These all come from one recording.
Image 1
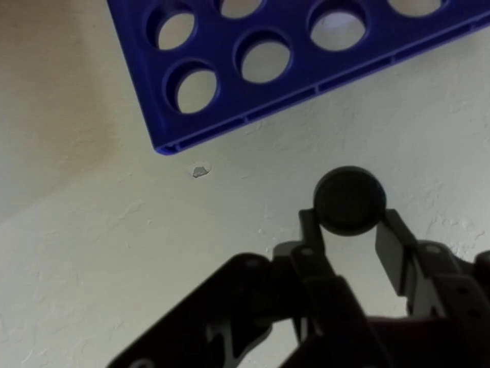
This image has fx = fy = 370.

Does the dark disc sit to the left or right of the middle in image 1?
right
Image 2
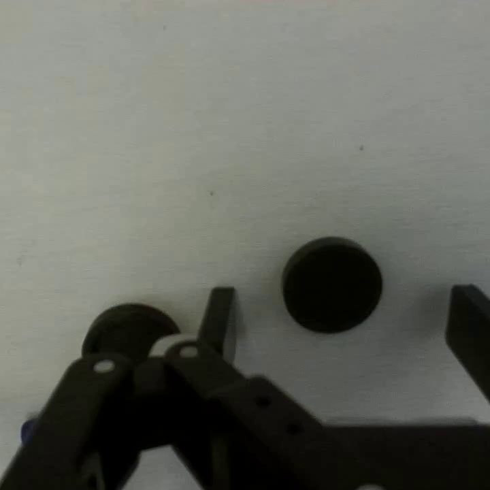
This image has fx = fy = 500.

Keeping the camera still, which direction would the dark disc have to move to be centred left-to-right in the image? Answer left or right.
left
